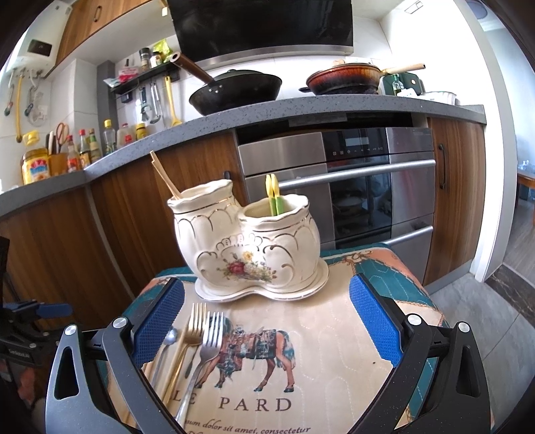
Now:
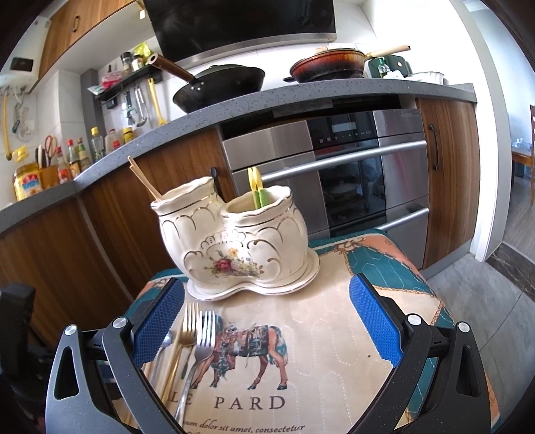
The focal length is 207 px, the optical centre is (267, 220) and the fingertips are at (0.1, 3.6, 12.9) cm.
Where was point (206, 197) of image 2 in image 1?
[224, 200]
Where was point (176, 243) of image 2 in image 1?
[190, 242]
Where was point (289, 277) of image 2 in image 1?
[300, 284]
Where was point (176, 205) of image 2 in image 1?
[194, 205]
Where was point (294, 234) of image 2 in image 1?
[308, 242]
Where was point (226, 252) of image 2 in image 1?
[241, 255]
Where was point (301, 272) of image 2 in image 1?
[311, 280]
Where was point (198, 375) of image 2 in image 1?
[203, 375]
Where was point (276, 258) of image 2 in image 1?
[290, 264]
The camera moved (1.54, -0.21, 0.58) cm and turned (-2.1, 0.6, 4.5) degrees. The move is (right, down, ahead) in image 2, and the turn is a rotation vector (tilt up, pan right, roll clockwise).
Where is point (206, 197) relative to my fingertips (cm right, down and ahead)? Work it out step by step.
Same point in image 1: (224, 200)
Lens distortion: too large to triangulate
Depth by eye: about 21.7 cm
Right of the camera: about -6.7 cm
Down from the camera: about -2.5 cm
Offset = (right, down, depth) - fingertips = (-6.7, -2.5, 21.7) - (0.1, 3.6, 12.9) = (-6.8, -6.1, 8.8) cm
Would closing now pinch that exact spot? no
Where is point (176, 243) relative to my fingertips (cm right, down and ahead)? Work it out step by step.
Same point in image 1: (190, 242)
Lens distortion: too large to triangulate
Depth by eye: about 21.1 cm
Right of the camera: about -10.1 cm
Down from the camera: about 2.6 cm
Offset = (right, down, depth) - fingertips = (-10.1, 2.6, 21.1) - (0.1, 3.6, 12.9) = (-10.2, -1.0, 8.2) cm
Would closing now pinch that exact spot? no
